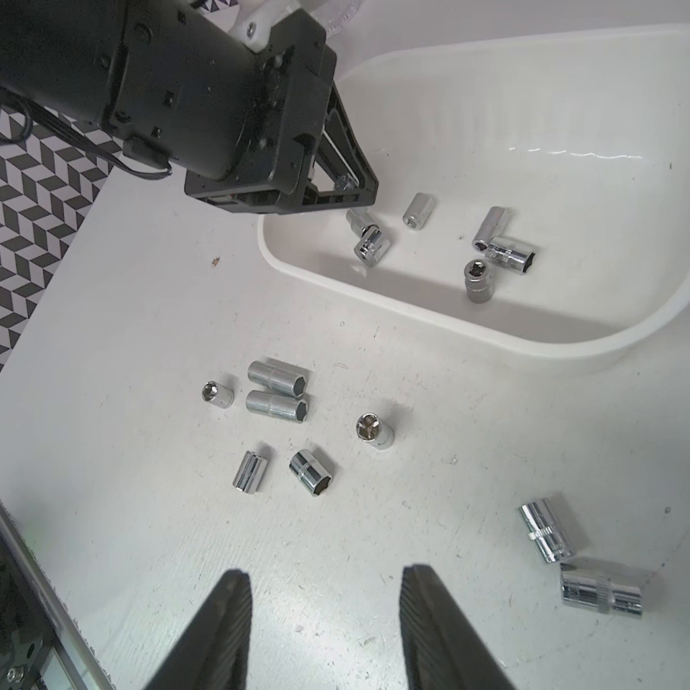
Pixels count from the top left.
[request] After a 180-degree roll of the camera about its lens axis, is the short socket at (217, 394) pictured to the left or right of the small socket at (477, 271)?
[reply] right
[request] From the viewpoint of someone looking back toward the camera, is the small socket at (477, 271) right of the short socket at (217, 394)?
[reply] no
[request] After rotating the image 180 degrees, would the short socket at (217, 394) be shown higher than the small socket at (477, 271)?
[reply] yes
